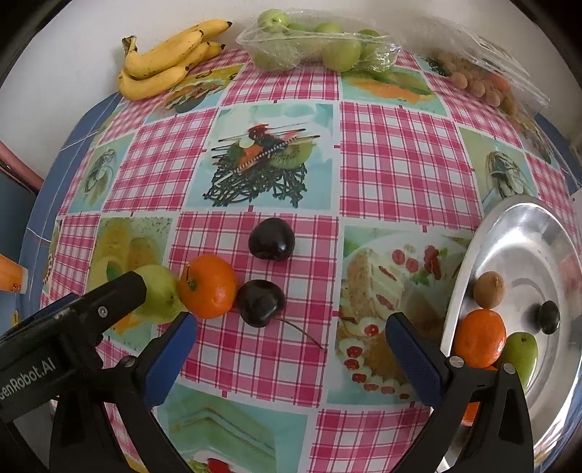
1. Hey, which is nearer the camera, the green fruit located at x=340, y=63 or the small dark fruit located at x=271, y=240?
the small dark fruit
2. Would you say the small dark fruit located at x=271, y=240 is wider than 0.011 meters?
yep
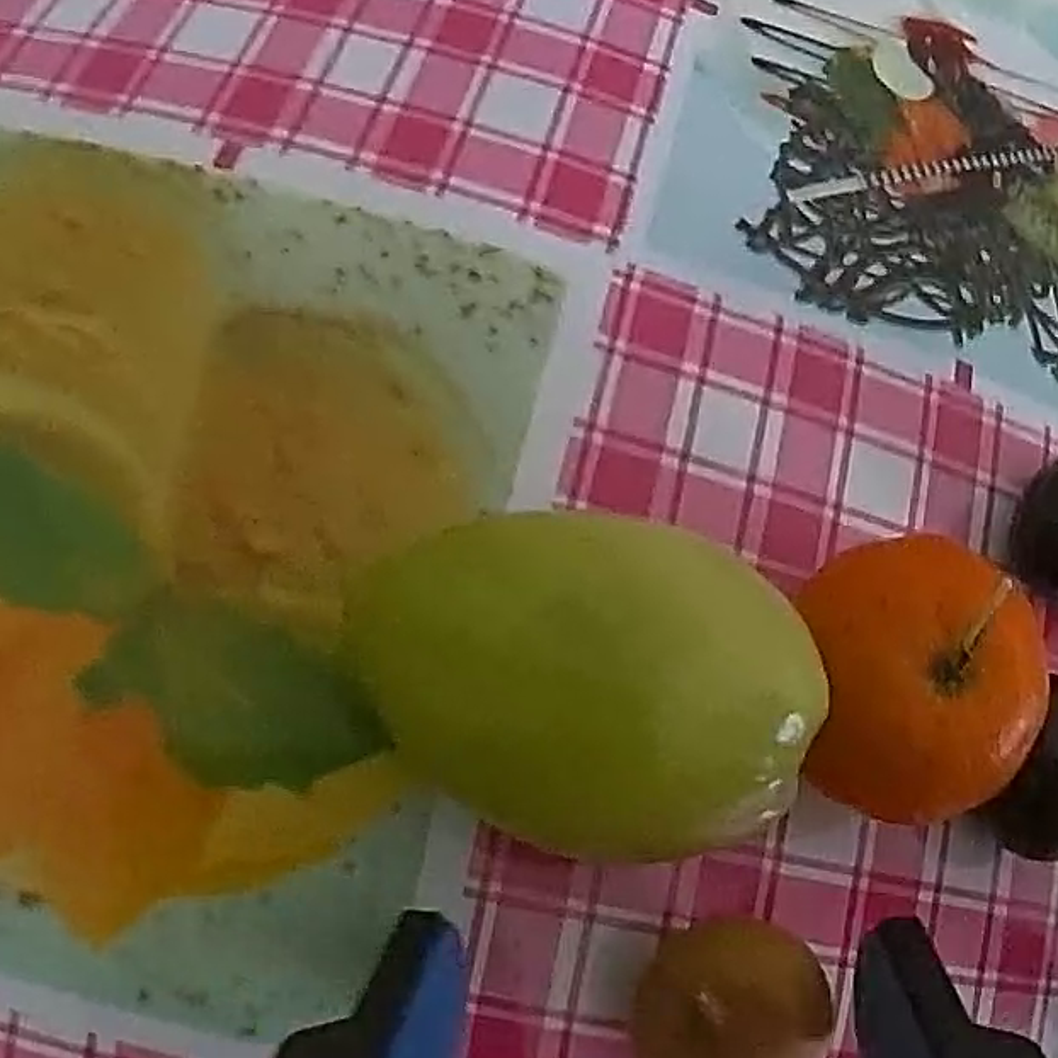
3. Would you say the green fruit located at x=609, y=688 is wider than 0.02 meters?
yep
